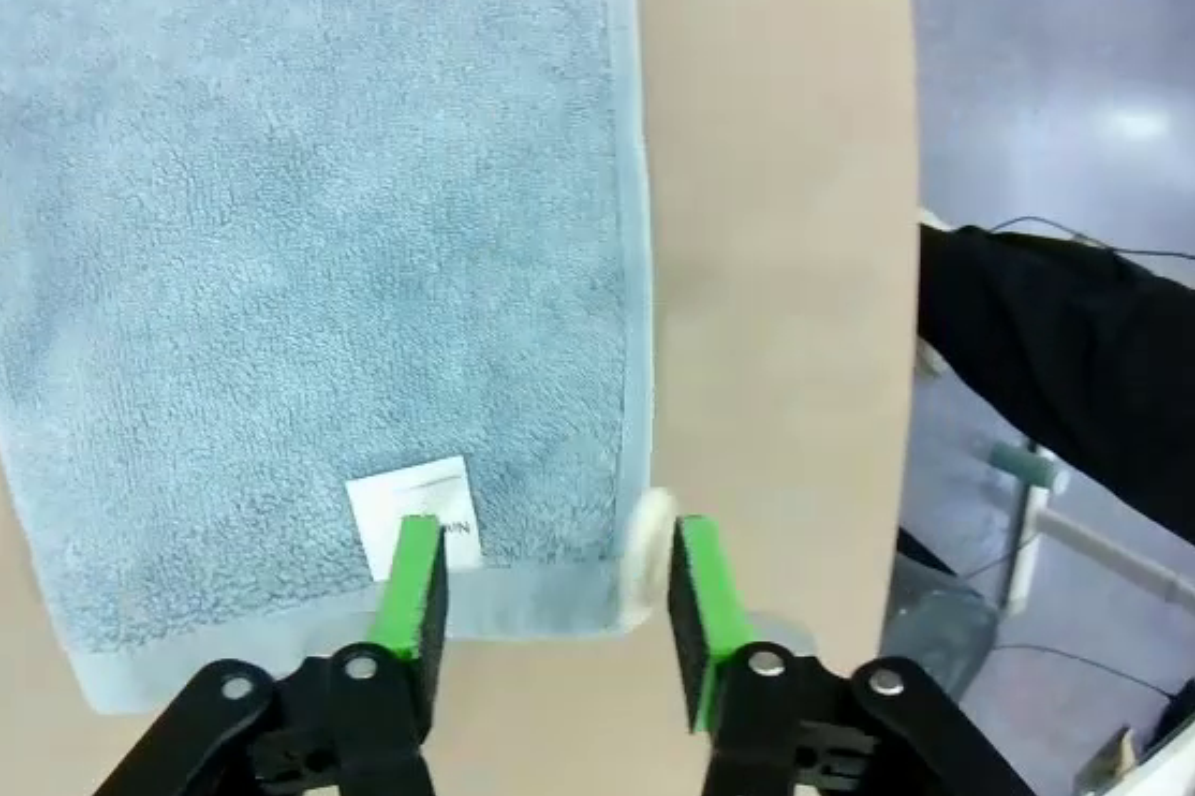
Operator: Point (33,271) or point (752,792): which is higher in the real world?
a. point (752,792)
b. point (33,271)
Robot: a.
